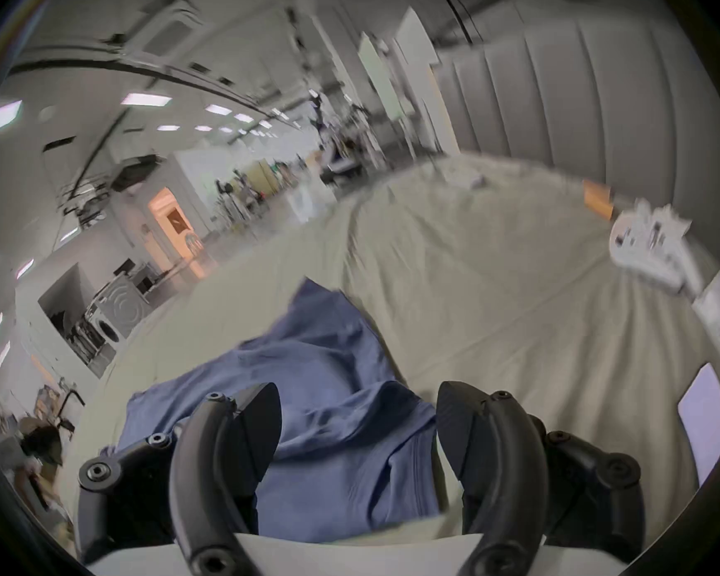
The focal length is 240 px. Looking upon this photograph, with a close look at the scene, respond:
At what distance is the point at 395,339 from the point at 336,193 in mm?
2928

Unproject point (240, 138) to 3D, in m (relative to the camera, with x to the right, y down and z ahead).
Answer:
(-3.577, -4.477, 5.516)

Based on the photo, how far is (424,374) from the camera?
22.7 centimetres

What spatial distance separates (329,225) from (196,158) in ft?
25.597

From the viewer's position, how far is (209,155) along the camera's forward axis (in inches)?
213.89

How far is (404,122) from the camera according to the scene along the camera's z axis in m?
3.264

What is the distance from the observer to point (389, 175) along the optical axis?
2.979m

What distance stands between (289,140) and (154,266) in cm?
563.9

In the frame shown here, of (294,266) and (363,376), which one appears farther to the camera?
(294,266)

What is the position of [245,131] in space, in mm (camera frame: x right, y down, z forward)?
(-3443, -4686, 5509)

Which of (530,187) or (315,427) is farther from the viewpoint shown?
(530,187)

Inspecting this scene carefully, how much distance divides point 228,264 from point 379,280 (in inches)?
31.24

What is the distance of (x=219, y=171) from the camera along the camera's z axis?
5737 millimetres

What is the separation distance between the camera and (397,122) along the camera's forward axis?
3.422 meters

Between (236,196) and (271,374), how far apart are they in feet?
21.732

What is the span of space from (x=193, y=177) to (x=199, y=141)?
48.57 inches

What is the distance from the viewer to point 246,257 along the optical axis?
2.747 ft

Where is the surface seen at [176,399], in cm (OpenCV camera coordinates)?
(-33.7, 20.8, 31.4)

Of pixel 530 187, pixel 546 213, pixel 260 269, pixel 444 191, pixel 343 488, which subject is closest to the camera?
pixel 343 488

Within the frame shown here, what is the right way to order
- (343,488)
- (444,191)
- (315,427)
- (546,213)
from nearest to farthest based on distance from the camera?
(343,488) < (315,427) < (546,213) < (444,191)

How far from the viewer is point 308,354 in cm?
27.1

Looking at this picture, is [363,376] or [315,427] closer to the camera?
[315,427]

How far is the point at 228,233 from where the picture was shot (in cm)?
536.3
